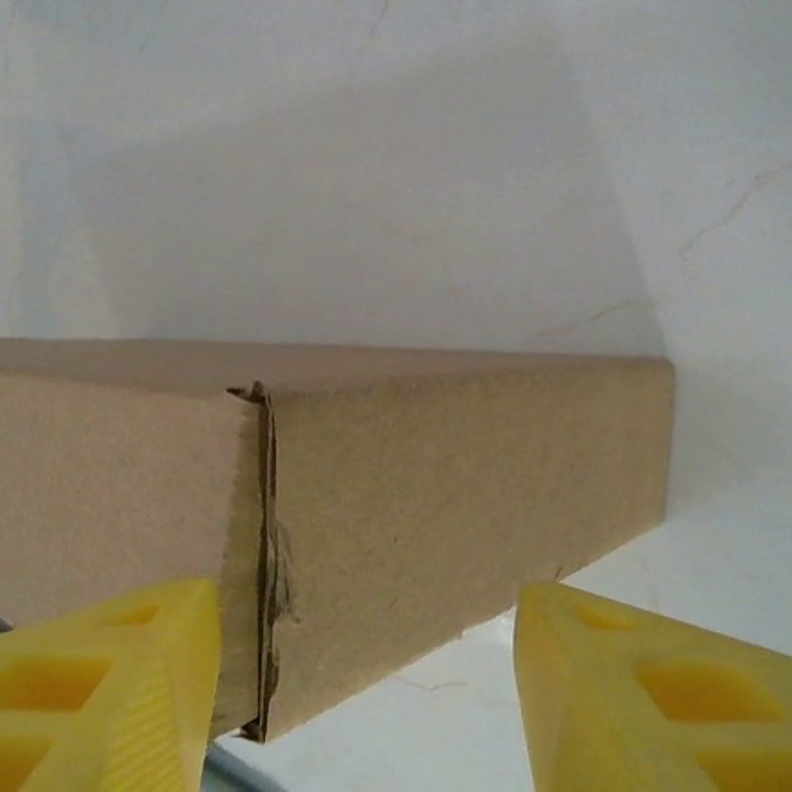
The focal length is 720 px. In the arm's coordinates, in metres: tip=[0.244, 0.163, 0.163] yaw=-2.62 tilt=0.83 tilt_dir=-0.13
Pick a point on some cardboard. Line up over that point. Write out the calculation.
Cardboard: at (453, 465)
Where the gripper would land: (707, 474)
Gap right in the picture ~ -0.013 m
Gap up in the picture ~ 0.013 m
Picture right, in the arm's axes = (cos(yaw), sin(yaw)) = (cos(-2.62), sin(-2.62)) = (-0.867, -0.498)
Picture up, in the arm's axes = (-sin(yaw), cos(yaw)) = (0.498, -0.867)
Move = gap right * picture right + gap up * picture up = -0.013 * (-0.867, -0.498) + 0.013 * (0.498, -0.867) = (0.018, -0.005) m
Target = tip + move = (0.244, 0.163) + (0.018, -0.005) = (0.262, 0.158) m
Distance to move = sqrt(0.018**2 + (-0.005)**2) = 0.019 m
Already lined up (within 0.02 m)? 0.019 < 0.02, so yes
